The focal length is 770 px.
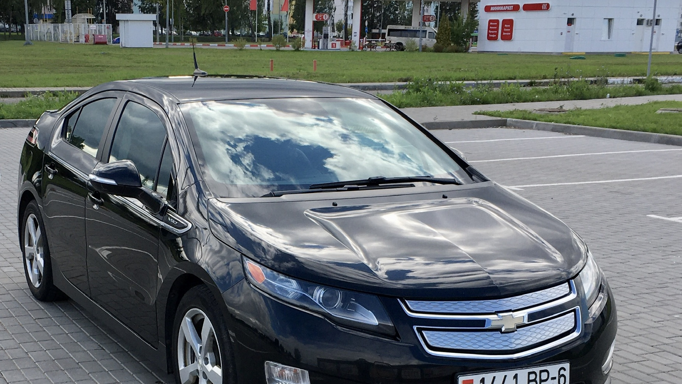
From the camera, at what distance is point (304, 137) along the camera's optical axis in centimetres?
406

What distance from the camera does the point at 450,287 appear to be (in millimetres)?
2875

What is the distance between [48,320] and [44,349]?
54cm

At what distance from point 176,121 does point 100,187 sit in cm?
50

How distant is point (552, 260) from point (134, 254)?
1.99 meters

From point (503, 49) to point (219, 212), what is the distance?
69698 millimetres

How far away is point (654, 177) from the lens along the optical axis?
37.2 ft

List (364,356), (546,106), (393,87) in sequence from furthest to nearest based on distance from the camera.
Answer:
(393,87), (546,106), (364,356)

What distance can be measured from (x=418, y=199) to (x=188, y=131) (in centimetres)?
119

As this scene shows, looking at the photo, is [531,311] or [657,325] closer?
[531,311]

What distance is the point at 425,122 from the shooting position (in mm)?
17344

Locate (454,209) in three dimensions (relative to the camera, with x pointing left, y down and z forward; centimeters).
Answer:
(-53, 8, 356)

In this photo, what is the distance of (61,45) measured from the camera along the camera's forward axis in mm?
67250

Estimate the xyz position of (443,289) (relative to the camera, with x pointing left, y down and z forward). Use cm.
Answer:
(-38, 36, 287)

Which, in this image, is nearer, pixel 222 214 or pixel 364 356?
pixel 364 356

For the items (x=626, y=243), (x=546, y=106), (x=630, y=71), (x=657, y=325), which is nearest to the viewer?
(x=657, y=325)

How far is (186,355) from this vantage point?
11.2 ft

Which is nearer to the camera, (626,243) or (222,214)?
(222,214)

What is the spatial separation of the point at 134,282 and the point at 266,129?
40.4 inches

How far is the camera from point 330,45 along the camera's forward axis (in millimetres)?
75438

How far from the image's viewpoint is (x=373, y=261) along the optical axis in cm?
299

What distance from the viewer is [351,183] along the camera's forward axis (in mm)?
3805

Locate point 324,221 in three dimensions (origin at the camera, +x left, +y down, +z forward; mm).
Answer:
(70, 126, 3303)
